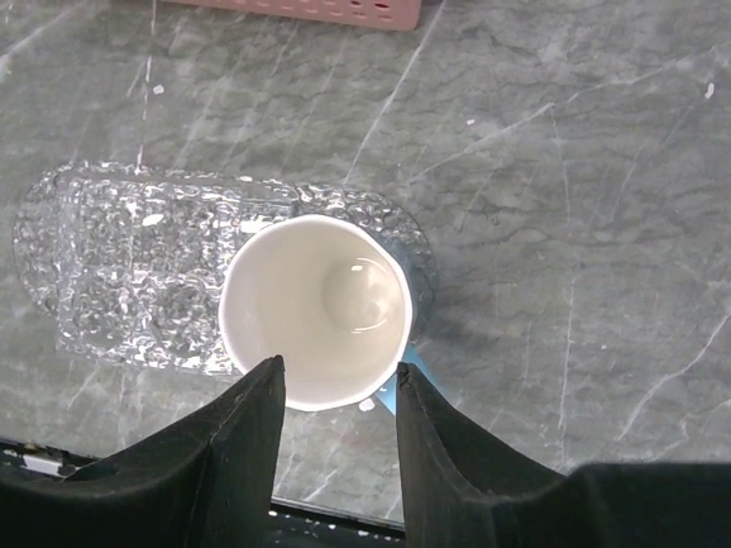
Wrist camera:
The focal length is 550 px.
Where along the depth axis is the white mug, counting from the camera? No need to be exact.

Approximately 318 millimetres

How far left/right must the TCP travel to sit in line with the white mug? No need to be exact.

Left: 19 millimetres

